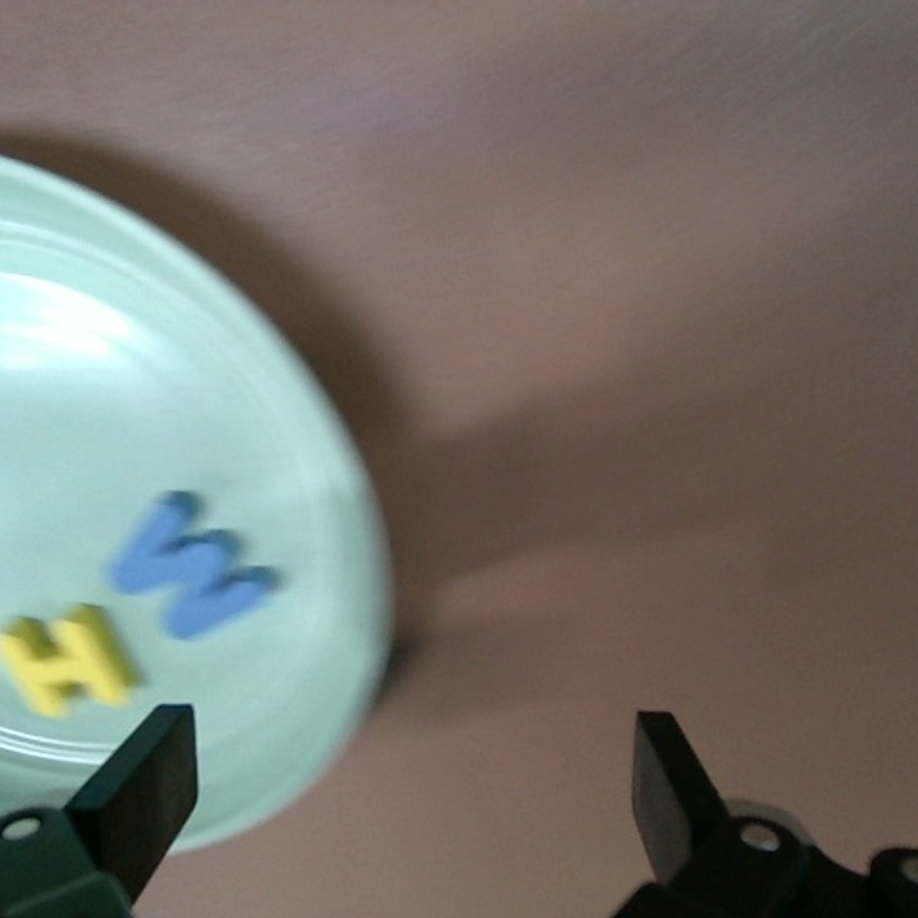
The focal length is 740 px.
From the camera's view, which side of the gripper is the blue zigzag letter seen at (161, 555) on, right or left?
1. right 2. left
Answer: 2
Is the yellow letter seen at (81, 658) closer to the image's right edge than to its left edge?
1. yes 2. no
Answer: 2
